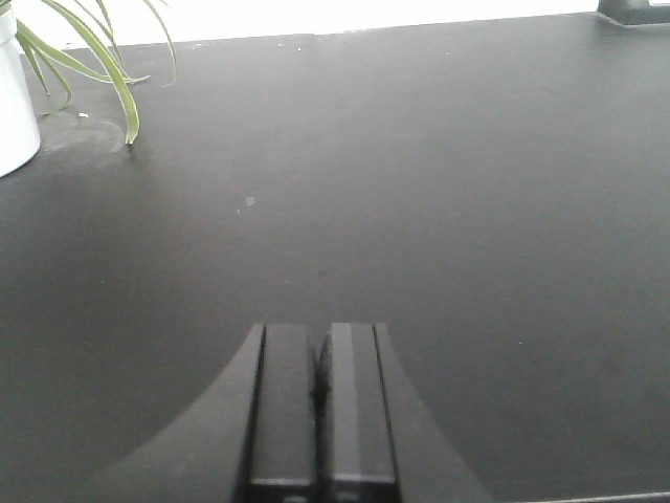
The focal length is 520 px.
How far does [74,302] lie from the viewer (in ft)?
1.110

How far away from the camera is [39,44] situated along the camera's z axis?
23.38 inches

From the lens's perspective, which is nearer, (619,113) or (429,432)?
(429,432)

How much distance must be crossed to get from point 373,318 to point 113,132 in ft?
1.293

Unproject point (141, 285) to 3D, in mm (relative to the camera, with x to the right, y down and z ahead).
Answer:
(-122, 38, 348)

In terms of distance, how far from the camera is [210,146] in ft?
1.704

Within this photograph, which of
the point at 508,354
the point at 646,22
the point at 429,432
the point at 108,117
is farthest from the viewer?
the point at 646,22

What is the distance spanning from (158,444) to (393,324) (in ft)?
0.790

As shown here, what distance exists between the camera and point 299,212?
16.16 inches

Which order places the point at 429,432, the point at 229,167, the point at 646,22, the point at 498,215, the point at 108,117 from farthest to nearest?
the point at 646,22, the point at 108,117, the point at 229,167, the point at 498,215, the point at 429,432

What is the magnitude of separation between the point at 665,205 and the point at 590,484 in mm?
246

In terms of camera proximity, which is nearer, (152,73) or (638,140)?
(638,140)

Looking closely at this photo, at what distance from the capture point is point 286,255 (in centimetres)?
36.6

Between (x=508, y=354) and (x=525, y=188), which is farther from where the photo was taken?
(x=525, y=188)

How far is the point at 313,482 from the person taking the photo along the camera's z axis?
7.6cm

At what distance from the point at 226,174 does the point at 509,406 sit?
0.313 metres

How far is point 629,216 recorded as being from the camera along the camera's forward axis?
373mm

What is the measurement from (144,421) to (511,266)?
9.30 inches

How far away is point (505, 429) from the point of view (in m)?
0.240

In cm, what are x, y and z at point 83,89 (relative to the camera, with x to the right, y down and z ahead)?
(-31.7, -18.4, 68.9)

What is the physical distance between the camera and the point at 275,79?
26.65 inches

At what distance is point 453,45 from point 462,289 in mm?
533

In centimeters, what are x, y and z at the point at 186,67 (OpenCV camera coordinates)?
(-19.5, -23.0, 74.3)
